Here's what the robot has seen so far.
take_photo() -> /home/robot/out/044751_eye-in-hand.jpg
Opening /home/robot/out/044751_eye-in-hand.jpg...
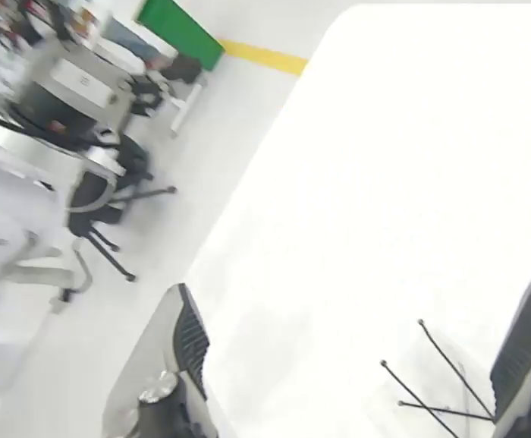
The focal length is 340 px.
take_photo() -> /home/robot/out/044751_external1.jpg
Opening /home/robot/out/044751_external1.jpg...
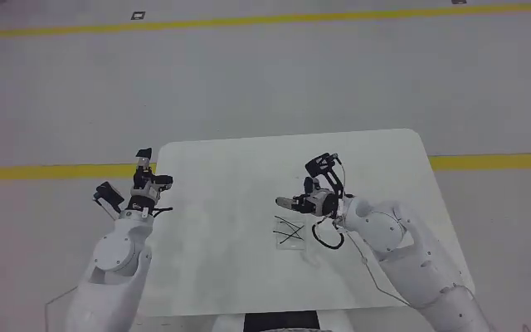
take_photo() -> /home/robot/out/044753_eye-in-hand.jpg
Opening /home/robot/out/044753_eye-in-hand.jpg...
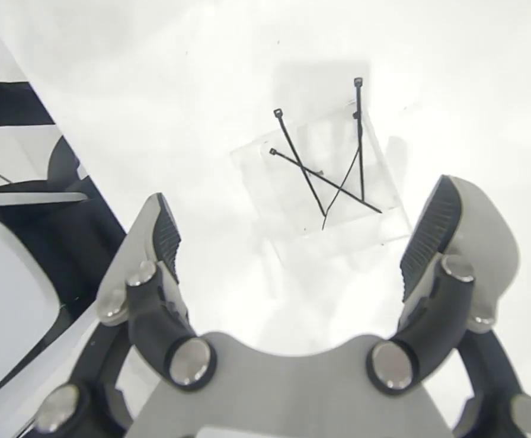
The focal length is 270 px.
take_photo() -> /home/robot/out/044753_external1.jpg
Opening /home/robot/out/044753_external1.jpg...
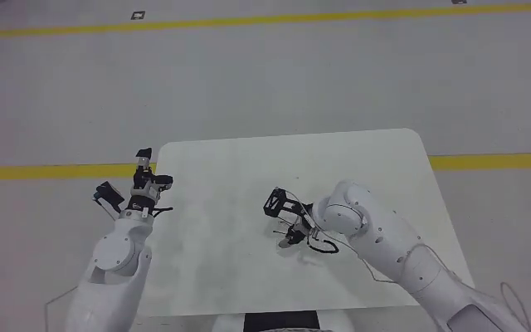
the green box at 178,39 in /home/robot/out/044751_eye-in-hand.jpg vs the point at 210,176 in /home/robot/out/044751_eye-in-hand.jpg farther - The green box at 178,39 in /home/robot/out/044751_eye-in-hand.jpg.
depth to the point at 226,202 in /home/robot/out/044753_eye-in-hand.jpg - 24 centimeters.
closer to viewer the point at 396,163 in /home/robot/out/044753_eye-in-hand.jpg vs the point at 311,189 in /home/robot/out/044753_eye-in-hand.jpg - The point at 396,163 in /home/robot/out/044753_eye-in-hand.jpg.
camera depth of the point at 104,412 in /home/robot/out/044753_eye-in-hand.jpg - 8 centimeters.
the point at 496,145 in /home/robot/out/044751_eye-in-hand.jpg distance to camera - 29 centimeters.
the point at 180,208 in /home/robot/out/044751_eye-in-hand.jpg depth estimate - 235 centimeters.
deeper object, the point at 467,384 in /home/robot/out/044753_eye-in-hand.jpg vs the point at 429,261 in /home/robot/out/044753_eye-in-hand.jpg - The point at 467,384 in /home/robot/out/044753_eye-in-hand.jpg.
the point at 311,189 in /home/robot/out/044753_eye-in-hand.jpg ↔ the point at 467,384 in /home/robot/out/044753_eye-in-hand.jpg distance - 21 centimeters.
